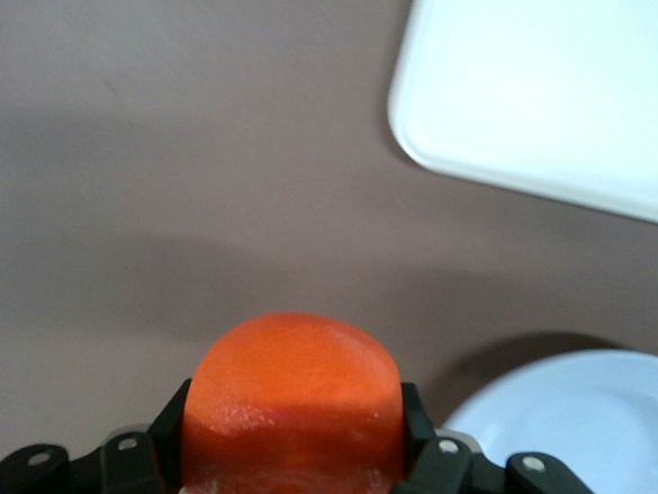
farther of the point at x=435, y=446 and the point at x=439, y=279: point at x=439, y=279
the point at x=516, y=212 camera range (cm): 27.5
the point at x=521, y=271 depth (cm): 28.7
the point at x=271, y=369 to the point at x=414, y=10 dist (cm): 21.1
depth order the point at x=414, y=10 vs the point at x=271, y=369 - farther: point at x=414, y=10
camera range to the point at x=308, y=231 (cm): 28.1
